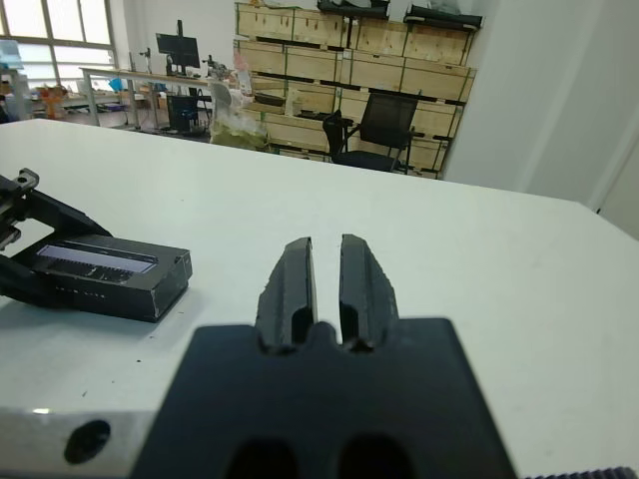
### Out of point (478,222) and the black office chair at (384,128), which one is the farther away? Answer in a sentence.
The black office chair at (384,128), it's more distant.

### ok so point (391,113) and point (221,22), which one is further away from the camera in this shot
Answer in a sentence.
That's point (221,22).

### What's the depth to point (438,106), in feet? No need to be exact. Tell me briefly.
8 feet from the camera.

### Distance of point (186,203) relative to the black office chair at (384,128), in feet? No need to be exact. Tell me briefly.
~8 feet

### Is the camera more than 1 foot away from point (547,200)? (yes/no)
yes

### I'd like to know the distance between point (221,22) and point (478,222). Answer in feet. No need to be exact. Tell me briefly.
Estimated: 13 feet.

